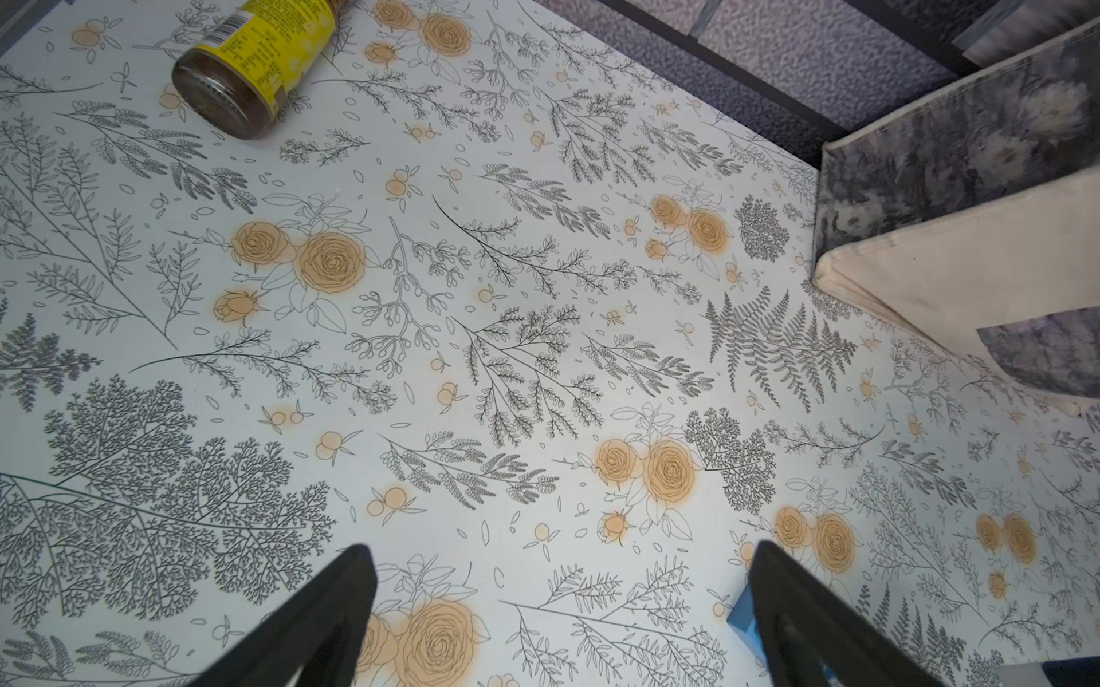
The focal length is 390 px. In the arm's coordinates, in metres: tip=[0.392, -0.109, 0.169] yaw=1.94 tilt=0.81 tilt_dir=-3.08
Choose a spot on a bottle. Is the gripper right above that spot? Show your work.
Bottle: pixel (256, 64)
Going straight down, the gripper lands at: (481, 503)
Gap right in the image ≈ -0.144 m
Gap up in the image ≈ 0.227 m
Image right, in the arm's axes = (cos(yaw), sin(yaw)) = (cos(1.94), sin(1.94)) = (-0.361, 0.933)
Image up, in the arm's axes = (-sin(yaw), cos(yaw)) = (-0.933, -0.361)
Move = gap right × image right + gap up × image up = -0.144 × (-0.361, 0.933) + 0.227 × (-0.933, -0.361) = (-0.160, -0.216) m
Goal = tip + move = (0.392, -0.109) + (-0.160, -0.216) = (0.232, -0.325) m
Distance to move = √((-0.160)² + (-0.216)²) = 0.269 m
Lined up (within 0.02 m)? 0.269 ≥ 0.02, so no
